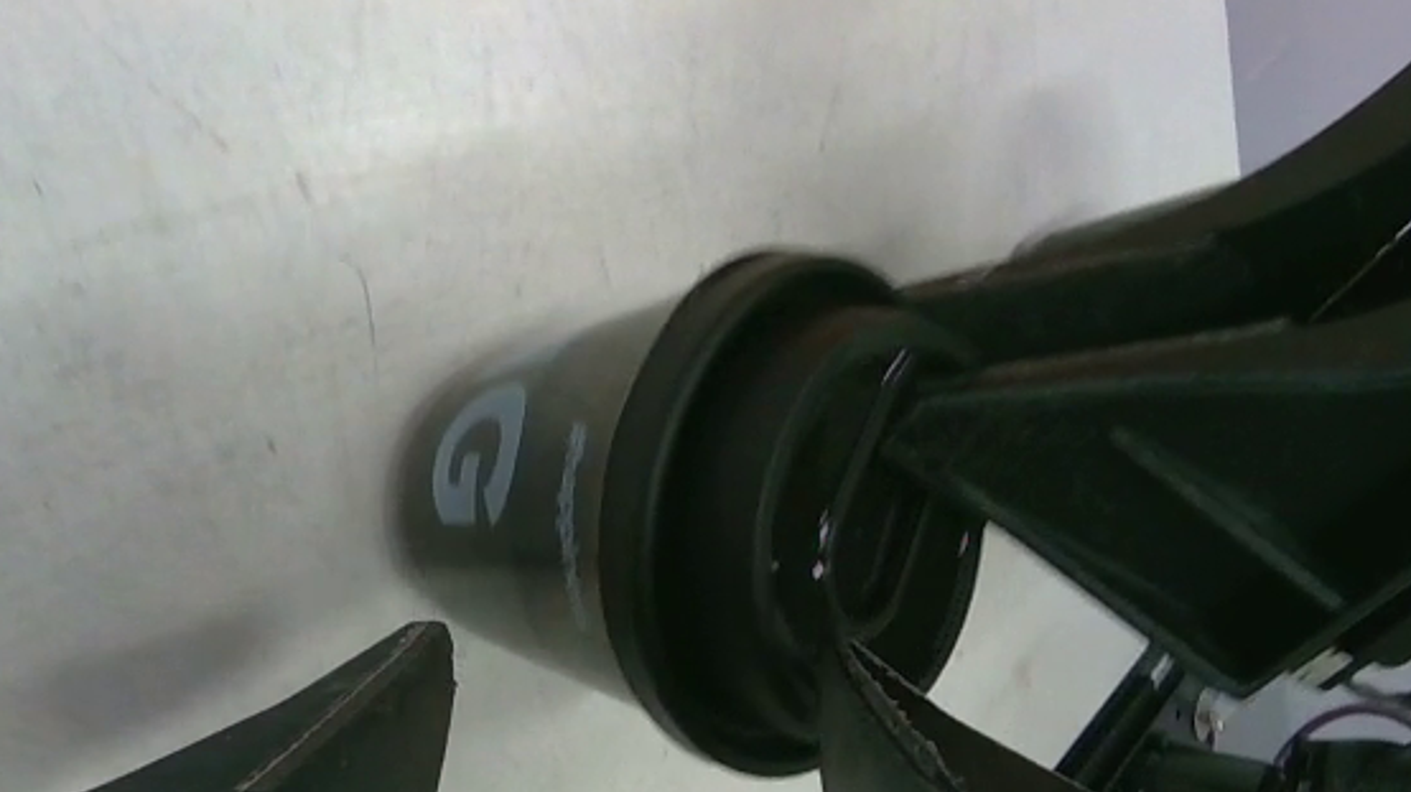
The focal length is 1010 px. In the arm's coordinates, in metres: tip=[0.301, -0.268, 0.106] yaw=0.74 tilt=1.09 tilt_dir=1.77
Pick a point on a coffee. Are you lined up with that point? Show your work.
Coffee: pixel (584, 515)
Going straight down, the gripper lands at: (630, 653)
Offset right in the picture ≈ -0.005 m
Offset up in the picture ≈ 0.021 m
Picture right, in the arm's axes = (cos(yaw), sin(yaw)) = (cos(0.74), sin(0.74)) = (0.738, 0.674)
Picture up, in the arm's axes = (-sin(yaw), cos(yaw)) = (-0.674, 0.738)
Move = offset right × picture right + offset up × picture up = -0.005 × (0.738, 0.674) + 0.021 × (-0.674, 0.738) = (-0.018, 0.012) m
New position = tip + move = (0.301, -0.268) + (-0.018, 0.012) = (0.283, -0.256) m
Length of the move = √((-0.018)² + 0.012²) = 0.022 m
Lined up (within 0.02 m)? 0.022 ≥ 0.02, so no
